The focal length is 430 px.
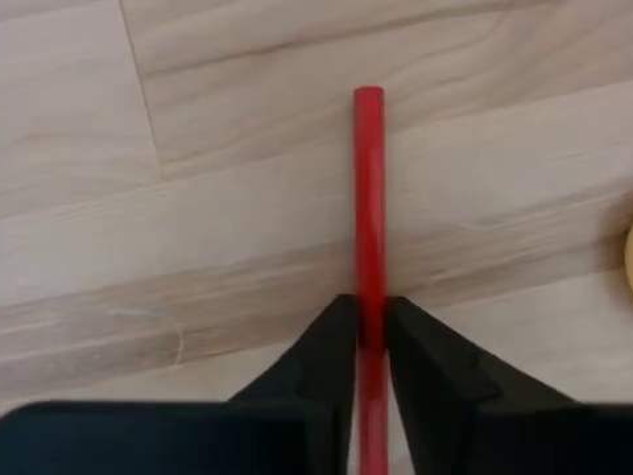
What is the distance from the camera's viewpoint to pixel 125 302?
4.22 inches

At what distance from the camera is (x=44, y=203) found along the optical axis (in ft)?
0.344

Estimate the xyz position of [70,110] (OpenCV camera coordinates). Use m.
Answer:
(-0.058, -0.030, 0.102)

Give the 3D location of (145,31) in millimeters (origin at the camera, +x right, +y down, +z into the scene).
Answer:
(-40, -48, 100)

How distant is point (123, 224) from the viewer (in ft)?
0.344

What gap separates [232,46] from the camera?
9.9 centimetres

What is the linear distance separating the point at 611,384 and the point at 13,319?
152 millimetres

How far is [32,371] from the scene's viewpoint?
11.0 cm

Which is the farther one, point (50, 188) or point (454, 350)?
point (50, 188)

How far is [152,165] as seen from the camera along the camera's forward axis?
4.06 inches

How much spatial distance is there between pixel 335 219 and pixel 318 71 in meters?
0.035

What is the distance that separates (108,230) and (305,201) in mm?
49

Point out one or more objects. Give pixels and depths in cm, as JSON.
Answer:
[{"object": "red pen", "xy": [367, 198], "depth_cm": 9.9}]

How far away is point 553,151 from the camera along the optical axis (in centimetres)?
10.0

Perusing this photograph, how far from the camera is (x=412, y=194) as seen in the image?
10.2cm

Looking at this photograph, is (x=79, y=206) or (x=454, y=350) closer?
(x=454, y=350)

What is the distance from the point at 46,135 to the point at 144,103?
25 millimetres
